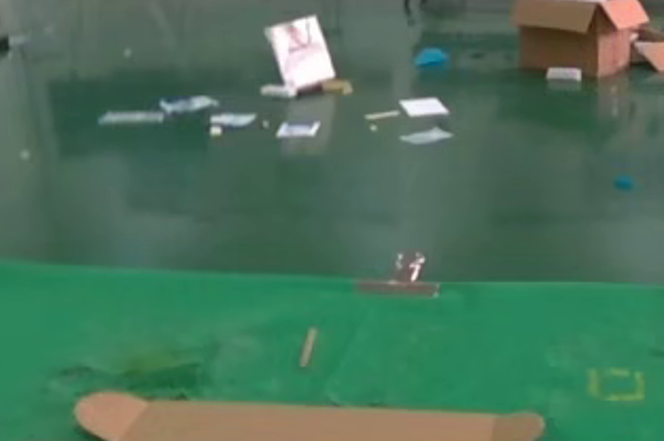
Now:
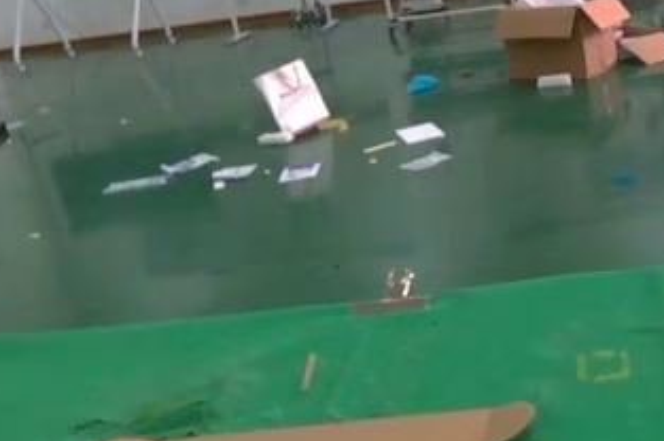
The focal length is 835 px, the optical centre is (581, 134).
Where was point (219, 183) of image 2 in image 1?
[216, 128]
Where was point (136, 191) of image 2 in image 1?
[132, 125]
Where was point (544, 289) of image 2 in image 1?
[557, 294]
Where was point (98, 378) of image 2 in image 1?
[88, 322]
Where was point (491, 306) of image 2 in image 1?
[502, 304]
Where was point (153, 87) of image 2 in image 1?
[160, 23]
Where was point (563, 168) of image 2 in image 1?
[561, 163]
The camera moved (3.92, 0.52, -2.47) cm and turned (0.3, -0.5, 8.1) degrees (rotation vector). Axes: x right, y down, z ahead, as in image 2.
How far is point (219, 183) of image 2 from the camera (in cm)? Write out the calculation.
Match in image 1: (216, 128)
Lens distortion: small
With the camera's turn undone = (216, 128) rotated by (-0.3, 0.5, -8.1) degrees = (228, 183)
Shift in x = 228 - 219 = 9 px, too small to triangulate
Estimated depth ≈ 342.6 cm
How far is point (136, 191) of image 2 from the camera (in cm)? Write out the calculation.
Match in image 1: (132, 125)
Lens distortion: small
With the camera's turn undone = (132, 125) rotated by (-0.3, 0.5, -8.1) degrees = (145, 192)
Shift in x = 145 - 136 = 9 px, too small to triangulate
Estimated depth ≈ 339.3 cm
